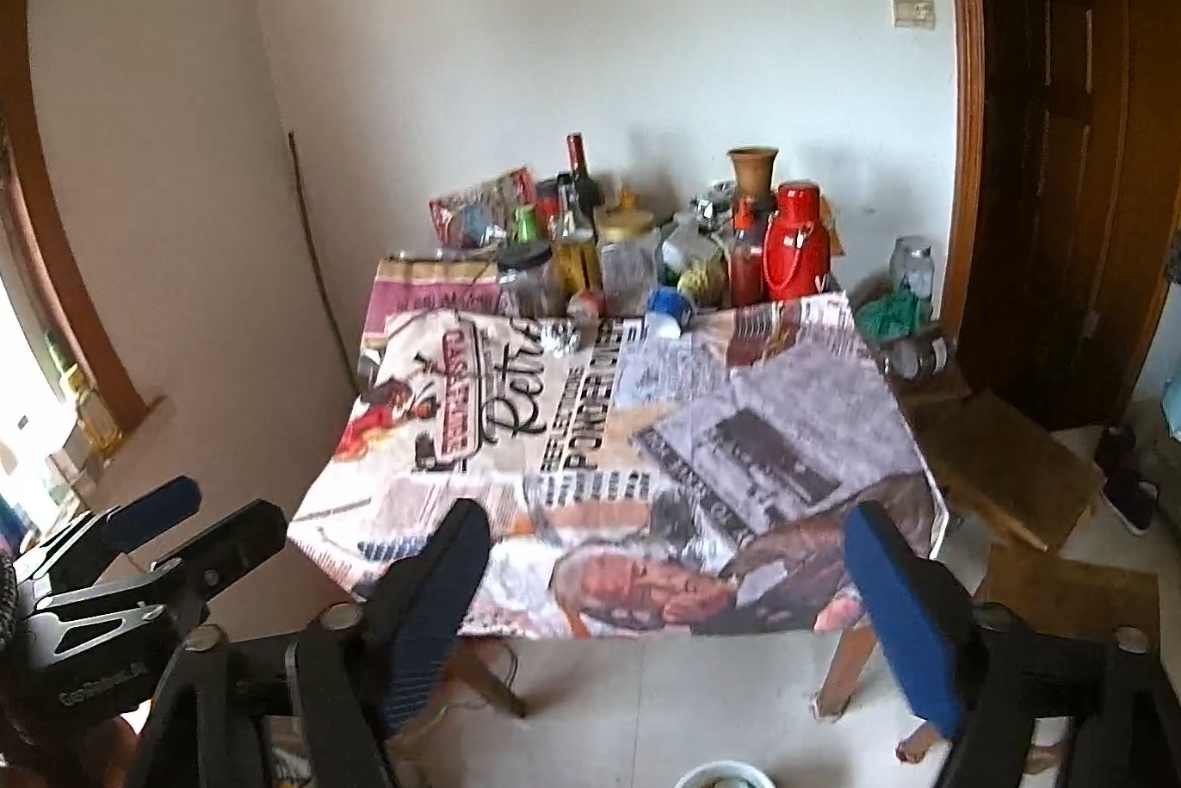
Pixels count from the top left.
The red flask at (795, 238) is roughly 9.7 centimeters across.
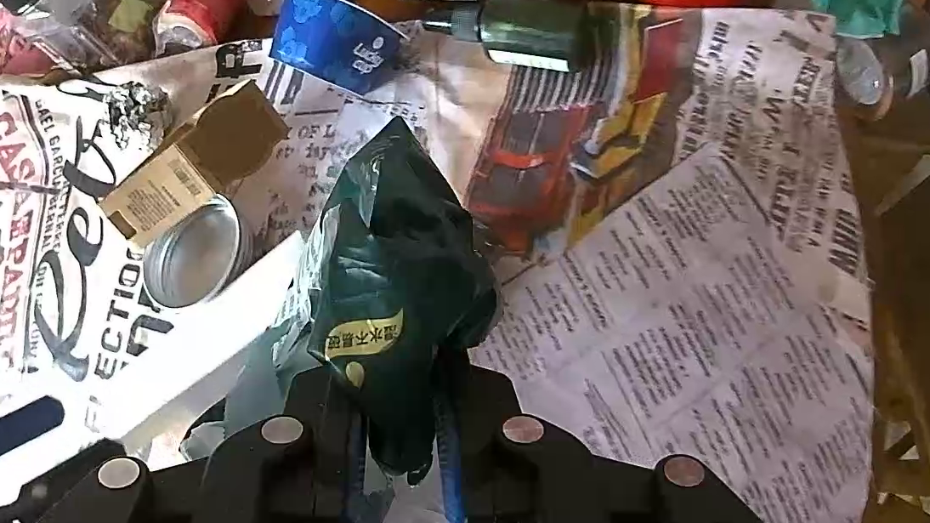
The blue cup at (328, 38) is roughly 4.2 centimeters across.
